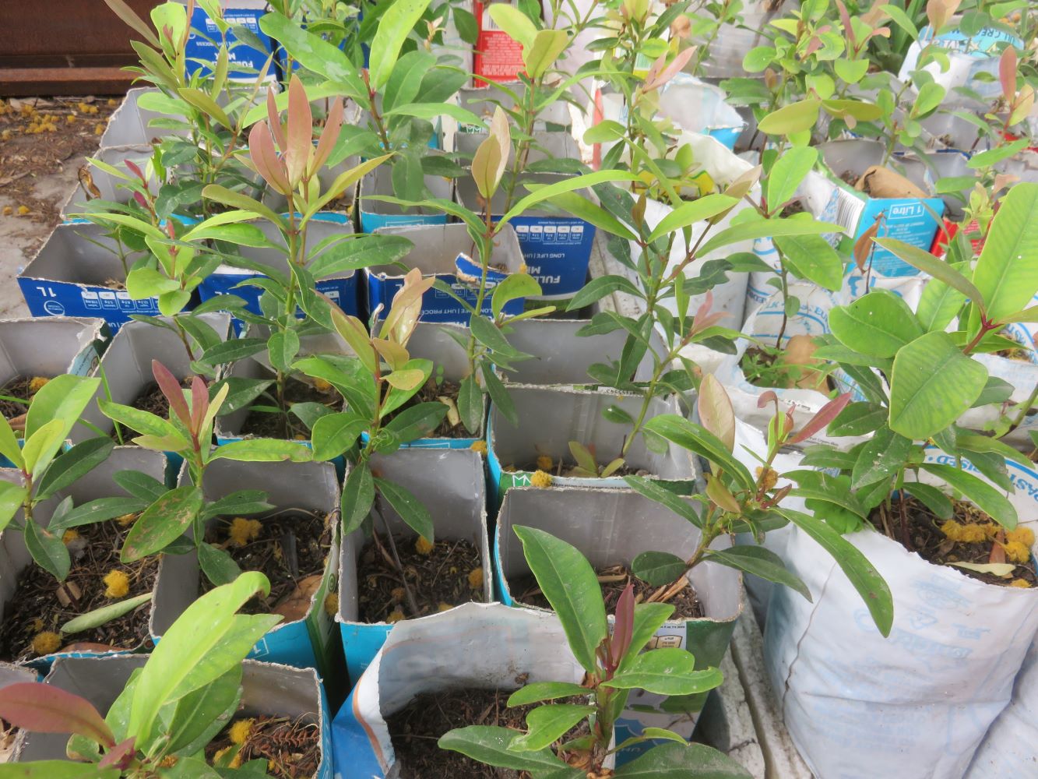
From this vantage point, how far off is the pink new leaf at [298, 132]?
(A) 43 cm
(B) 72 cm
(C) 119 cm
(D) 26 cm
(A) 43 cm
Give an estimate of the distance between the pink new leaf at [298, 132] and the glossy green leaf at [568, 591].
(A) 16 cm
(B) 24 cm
(B) 24 cm
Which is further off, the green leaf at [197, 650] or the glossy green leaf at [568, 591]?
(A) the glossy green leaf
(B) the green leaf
(A) the glossy green leaf
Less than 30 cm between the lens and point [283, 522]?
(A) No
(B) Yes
(A) No
